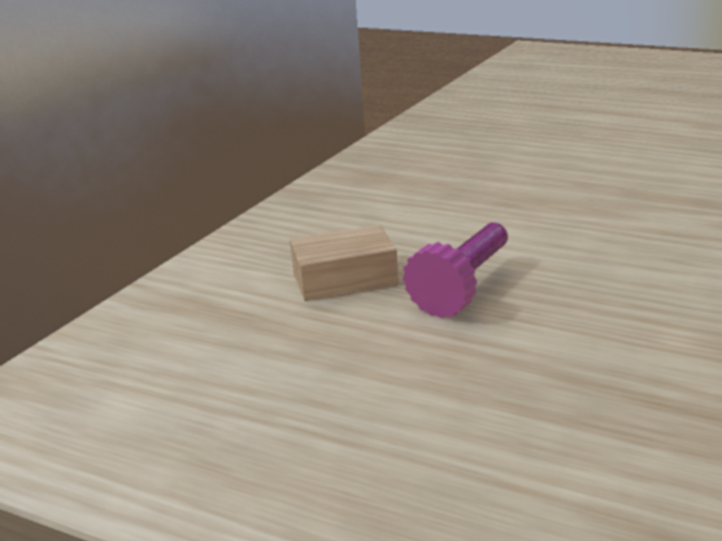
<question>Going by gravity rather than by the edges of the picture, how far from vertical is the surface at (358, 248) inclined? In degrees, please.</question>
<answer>88 deg</answer>
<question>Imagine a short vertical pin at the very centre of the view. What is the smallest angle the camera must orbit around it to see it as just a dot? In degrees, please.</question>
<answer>63 deg</answer>
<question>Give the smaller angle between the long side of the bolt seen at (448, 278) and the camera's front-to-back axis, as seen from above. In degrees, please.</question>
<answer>37 deg</answer>
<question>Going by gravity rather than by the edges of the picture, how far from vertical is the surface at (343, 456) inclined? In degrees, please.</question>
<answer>90 deg</answer>
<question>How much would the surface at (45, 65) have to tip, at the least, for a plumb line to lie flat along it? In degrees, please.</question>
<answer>0 deg</answer>
